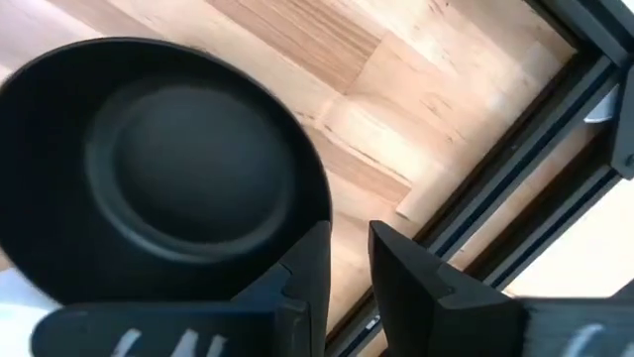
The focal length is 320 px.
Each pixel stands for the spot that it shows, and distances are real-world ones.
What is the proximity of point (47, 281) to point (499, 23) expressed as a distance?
290mm

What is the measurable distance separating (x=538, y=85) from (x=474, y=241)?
116 millimetres

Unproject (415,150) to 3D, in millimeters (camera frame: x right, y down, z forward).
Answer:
(61, -19, 211)

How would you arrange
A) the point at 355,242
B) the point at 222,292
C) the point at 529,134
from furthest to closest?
the point at 355,242 → the point at 222,292 → the point at 529,134

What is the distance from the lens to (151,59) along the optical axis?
0.15m

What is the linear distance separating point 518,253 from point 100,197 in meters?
0.29

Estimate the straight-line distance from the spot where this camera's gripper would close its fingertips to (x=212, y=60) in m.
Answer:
0.10

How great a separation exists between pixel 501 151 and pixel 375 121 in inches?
3.27

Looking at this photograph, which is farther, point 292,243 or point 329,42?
point 292,243

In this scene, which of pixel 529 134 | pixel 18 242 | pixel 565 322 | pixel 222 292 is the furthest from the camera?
pixel 222 292

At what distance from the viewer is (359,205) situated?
0.22 metres

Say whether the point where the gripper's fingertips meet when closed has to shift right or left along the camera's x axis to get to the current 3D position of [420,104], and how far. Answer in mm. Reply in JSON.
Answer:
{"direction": "right", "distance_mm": 50}

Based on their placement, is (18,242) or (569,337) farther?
(18,242)

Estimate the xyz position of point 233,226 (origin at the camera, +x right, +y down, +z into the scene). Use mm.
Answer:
(-60, 32, 218)

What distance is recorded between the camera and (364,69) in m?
0.19

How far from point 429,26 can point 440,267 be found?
6.17 inches

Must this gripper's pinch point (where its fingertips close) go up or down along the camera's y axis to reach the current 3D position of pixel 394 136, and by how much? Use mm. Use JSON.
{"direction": "up", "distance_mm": 46}

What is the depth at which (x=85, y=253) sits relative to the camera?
0.19 metres

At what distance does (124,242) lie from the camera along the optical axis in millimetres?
205

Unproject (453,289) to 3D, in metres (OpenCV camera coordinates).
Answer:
(0.025, 0.021, 0.061)

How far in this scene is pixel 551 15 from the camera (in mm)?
181

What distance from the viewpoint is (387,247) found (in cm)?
8.3

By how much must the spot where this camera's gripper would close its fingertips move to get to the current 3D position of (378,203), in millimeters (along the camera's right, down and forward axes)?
(29, -2, 115)

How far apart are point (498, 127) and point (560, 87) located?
0.127ft

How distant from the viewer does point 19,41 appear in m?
0.17

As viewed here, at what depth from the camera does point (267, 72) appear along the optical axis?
0.18 metres
